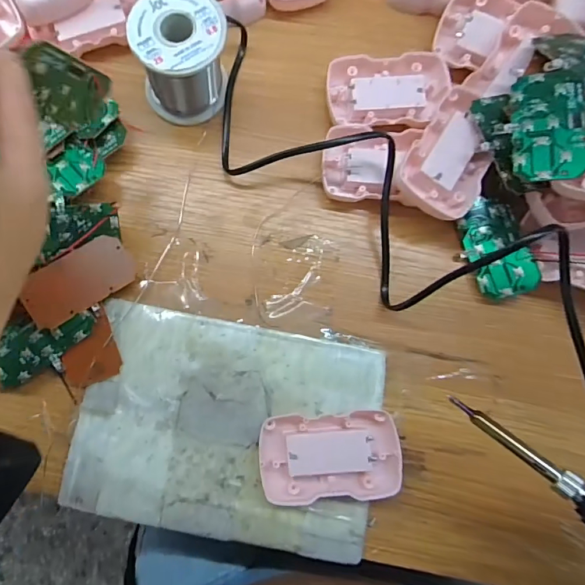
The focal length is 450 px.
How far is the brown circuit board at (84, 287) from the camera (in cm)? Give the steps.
Edge pixels: (25, 310), (128, 250)
Actual size ≈ 8.1 cm
Size in pixels = √((128 - 25)² + (310 - 250)²) = 119 px
Distance from the camera = focal length · actual size / size in pixels = 450 · 8.1 / 119 = 30.6 cm
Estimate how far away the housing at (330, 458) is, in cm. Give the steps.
Edge pixels: (259, 463), (401, 452)
Actual size ≈ 9.3 cm
Size in pixels = √((401 - 259)² + (463 - 452)²) = 142 px
Distance from the camera = focal length · actual size / size in pixels = 450 · 9.3 / 142 = 29.5 cm
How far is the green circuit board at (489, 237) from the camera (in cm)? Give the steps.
Edge pixels: (478, 197), (524, 293)
Actual size ≈ 7.6 cm
Size in pixels = √((524 - 478)² + (293 - 197)²) = 106 px
Distance from the camera = focal length · actual size / size in pixels = 450 · 7.6 / 106 = 32.3 cm
